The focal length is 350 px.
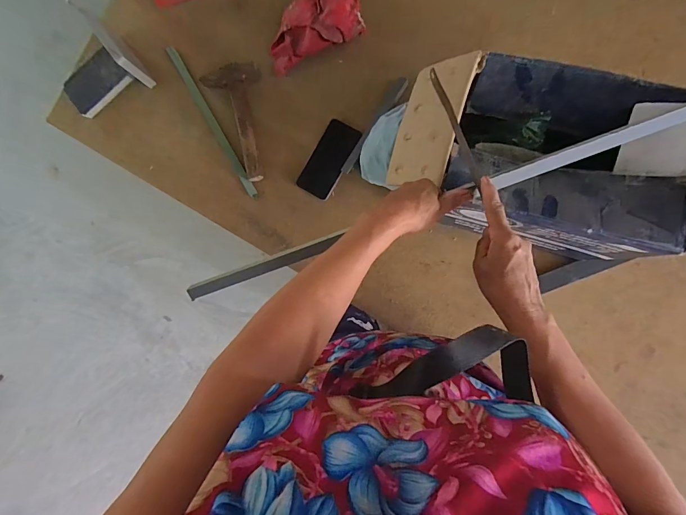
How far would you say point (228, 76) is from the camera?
70.1 cm

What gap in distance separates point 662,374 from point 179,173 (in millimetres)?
998

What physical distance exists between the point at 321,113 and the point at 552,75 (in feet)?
1.333

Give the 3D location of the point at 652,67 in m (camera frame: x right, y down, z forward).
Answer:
(0.557, -0.343, 0.638)

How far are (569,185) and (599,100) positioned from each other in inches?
4.63

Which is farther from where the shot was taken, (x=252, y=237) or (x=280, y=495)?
(x=252, y=237)

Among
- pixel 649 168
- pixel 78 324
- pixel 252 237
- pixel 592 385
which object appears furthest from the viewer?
pixel 78 324

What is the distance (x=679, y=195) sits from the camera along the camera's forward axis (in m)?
0.436

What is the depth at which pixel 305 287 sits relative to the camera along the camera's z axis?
343 mm

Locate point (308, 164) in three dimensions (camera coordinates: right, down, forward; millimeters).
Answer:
(-71, -191, 728)

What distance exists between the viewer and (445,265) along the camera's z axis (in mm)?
691

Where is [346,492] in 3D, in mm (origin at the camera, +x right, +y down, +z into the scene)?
(2, 126, 190)

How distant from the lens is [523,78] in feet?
1.544

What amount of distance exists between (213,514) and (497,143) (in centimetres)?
56.1

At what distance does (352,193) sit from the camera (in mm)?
699

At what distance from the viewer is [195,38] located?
2.405 feet

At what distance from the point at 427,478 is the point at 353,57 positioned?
731 mm

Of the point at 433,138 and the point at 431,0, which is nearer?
the point at 433,138

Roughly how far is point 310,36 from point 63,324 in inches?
52.88

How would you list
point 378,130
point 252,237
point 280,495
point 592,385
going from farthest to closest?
point 252,237 > point 378,130 > point 592,385 > point 280,495

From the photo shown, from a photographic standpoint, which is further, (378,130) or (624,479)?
(378,130)

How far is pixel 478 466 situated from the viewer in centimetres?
20.2

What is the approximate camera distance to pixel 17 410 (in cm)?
136.9
